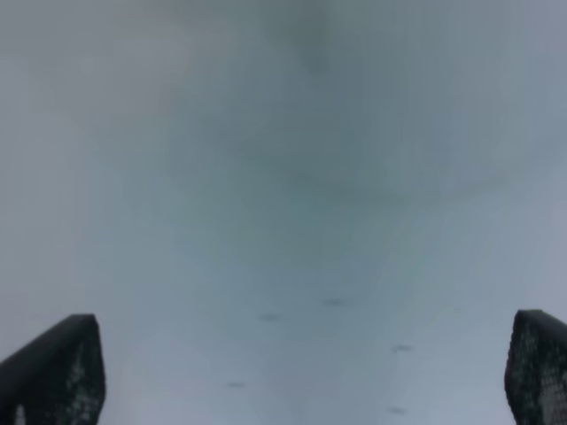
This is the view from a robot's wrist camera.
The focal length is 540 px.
Question: Find the distance between the spot at pixel (376, 247) and the camera.
Answer: 0.228 m

Question: I'd like the distance from the camera to the spot at pixel (532, 326).
Answer: 0.118 m

Question: Estimate how far from the lens the spot at pixel (406, 195) is.
Answer: 0.226 m

Question: Compute the depth of the spot at pixel (497, 207) in camera coordinates.
Answer: 0.227 m

Question: The spot at pixel (252, 204) and the spot at pixel (376, 247): distance?
Answer: 0.055 m

Question: Work out how far the spot at pixel (532, 326) is from the spot at pixel (497, 207).
Answer: 0.118 m

